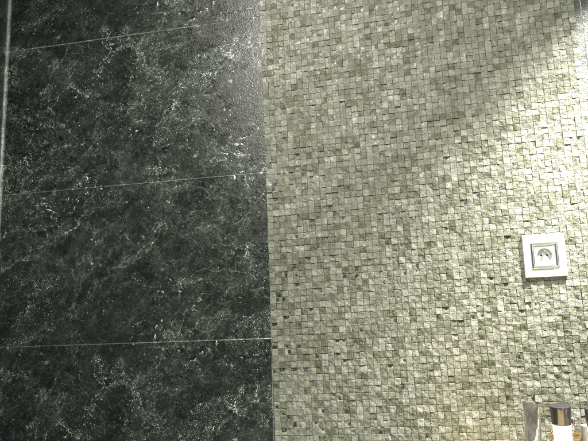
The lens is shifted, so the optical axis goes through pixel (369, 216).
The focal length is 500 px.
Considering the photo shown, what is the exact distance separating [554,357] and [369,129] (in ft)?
2.96

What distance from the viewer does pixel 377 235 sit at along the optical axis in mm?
1602

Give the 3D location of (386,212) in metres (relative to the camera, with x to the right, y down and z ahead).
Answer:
(0.05, -0.01, 1.61)

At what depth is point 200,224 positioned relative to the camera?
171 cm

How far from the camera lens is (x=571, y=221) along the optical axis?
151 centimetres

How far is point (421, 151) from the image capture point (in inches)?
63.5

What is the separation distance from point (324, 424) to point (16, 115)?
5.26 feet

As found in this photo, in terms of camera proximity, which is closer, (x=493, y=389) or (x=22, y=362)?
(x=493, y=389)

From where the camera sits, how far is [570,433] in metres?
1.25

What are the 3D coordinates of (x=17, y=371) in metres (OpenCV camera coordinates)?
(-1.23, 0.54, 1.76)

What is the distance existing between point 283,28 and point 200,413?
1.32m

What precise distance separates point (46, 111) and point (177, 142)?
56 centimetres

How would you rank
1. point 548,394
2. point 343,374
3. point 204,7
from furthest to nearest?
point 204,7 > point 343,374 > point 548,394

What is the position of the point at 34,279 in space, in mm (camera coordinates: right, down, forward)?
(-1194, 223, 1791)

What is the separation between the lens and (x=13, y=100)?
190 cm

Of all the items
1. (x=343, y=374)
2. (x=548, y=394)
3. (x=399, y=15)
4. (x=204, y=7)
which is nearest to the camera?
(x=548, y=394)

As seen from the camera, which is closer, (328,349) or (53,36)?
(328,349)

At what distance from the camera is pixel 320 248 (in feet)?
5.35

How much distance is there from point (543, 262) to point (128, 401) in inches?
55.9

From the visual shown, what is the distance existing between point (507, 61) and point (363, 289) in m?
0.86

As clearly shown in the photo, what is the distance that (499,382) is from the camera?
4.87 feet

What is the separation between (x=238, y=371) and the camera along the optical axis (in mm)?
1624
